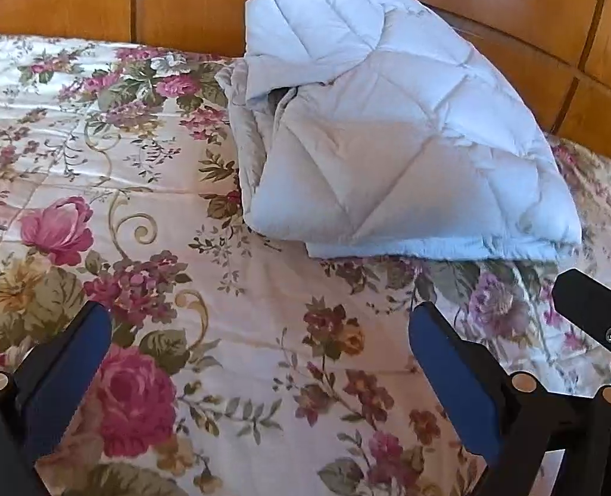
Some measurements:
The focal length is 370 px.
1. Is it the case that the spot at pixel (147, 0) is closer to the camera than the spot at pixel (530, 128)? Yes or no?
no
2. Is it the case that the spot at pixel (412, 130) is closer to the camera than the spot at pixel (122, 112)? Yes or no?
yes
3. Is it the case that the spot at pixel (329, 277) is closer to the camera than the spot at pixel (454, 50)? Yes or no?
yes
4. camera to the spot at pixel (529, 286) distance pls
No need to be exact. Say it as you would aloud.
two hundred fifty-eight millimetres
